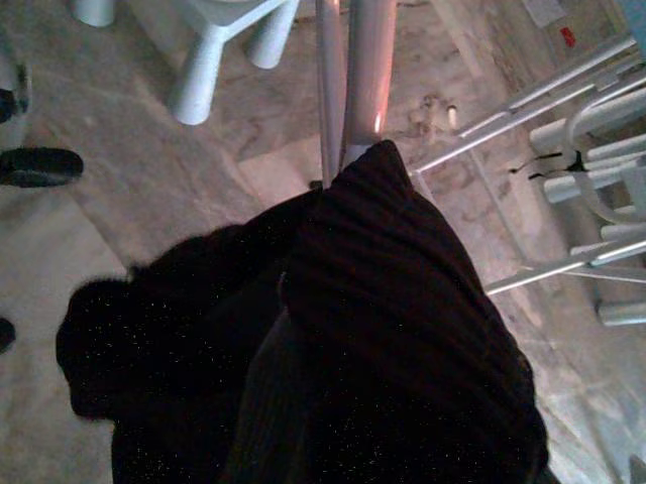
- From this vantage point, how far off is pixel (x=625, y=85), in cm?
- The camera is 77.6 centimetres from pixel (x=625, y=85).
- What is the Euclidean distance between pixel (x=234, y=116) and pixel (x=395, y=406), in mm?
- ~933 millimetres
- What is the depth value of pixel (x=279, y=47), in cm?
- It's 92.3 centimetres away.
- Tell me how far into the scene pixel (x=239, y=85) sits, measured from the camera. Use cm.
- About 94.5 centimetres from the camera.
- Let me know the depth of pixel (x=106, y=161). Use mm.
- Roughly 777 millimetres from the viewpoint.
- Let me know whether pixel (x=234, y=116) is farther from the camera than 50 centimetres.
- yes
